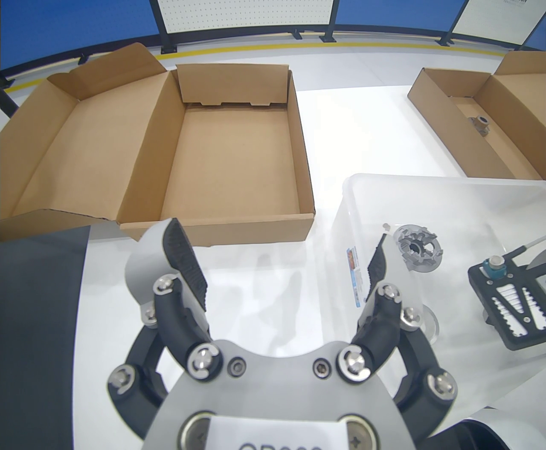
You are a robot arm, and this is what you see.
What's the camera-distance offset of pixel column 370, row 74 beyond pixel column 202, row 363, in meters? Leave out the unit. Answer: 1.279
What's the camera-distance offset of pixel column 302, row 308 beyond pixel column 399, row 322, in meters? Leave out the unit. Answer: 0.175
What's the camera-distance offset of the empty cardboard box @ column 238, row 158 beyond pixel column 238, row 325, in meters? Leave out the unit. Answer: 0.110
